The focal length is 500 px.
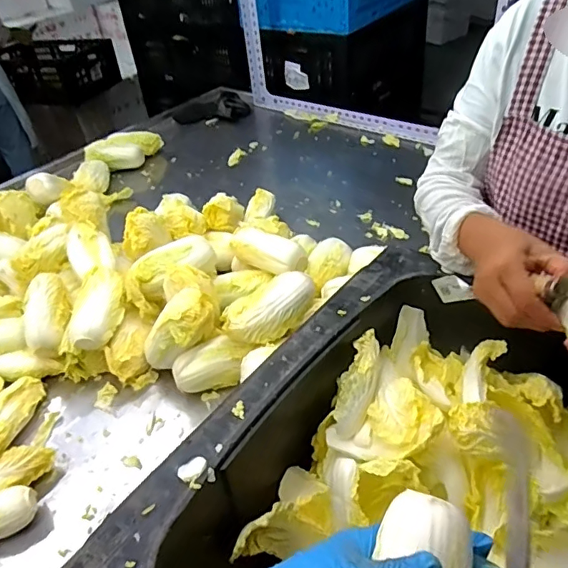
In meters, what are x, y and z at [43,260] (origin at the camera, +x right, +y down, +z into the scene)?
(-0.416, -0.041, 0.864)

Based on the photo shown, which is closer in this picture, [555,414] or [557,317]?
[557,317]

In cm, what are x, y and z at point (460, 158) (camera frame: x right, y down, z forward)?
(24.2, -17.3, 68.7)

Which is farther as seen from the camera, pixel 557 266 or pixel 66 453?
pixel 66 453

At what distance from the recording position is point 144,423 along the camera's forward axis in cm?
70.7

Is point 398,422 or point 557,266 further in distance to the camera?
point 398,422

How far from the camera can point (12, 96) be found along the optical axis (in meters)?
2.394

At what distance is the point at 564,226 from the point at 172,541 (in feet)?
1.806

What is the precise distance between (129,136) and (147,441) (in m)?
0.891

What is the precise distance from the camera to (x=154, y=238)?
2.859 feet

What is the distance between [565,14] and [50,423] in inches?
33.42

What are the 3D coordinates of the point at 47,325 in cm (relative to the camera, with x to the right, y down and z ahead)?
(-35.3, 6.2, 74.6)

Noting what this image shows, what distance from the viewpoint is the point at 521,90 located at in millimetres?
617

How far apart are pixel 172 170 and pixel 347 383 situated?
0.917 metres

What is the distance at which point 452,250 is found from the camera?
62.7cm

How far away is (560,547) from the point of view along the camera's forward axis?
0.538 m

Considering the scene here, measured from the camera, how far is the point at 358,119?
142.9 centimetres

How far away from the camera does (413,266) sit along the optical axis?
679 millimetres

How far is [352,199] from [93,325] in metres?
0.634

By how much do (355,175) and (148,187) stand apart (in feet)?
1.685

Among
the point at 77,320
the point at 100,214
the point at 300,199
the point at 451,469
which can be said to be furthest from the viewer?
the point at 300,199

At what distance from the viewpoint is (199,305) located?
27.27 inches

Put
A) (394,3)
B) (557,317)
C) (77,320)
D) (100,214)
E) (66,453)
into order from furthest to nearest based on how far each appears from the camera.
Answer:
(394,3), (100,214), (77,320), (66,453), (557,317)
